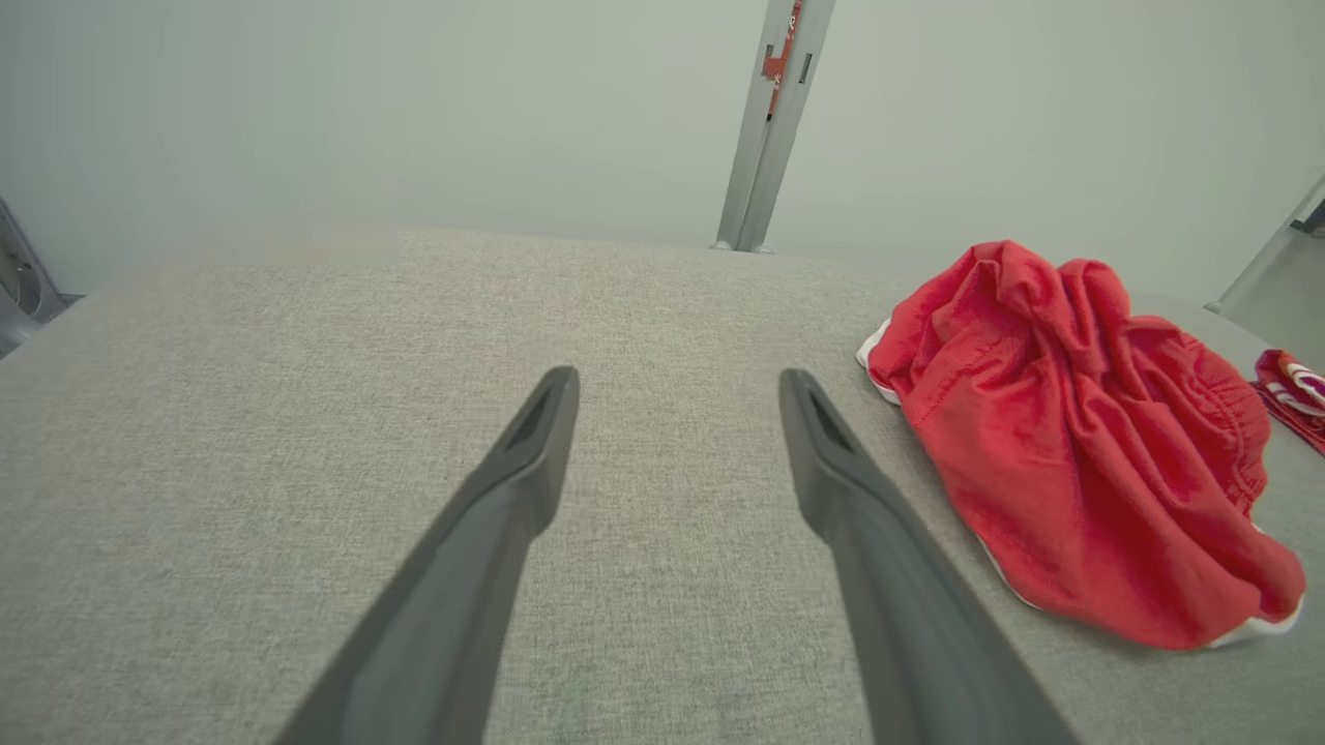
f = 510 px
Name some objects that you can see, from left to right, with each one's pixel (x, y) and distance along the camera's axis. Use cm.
1. metal post: [793, 36], 60.2 cm
2. red cloth: [1108, 460], 19.4 cm

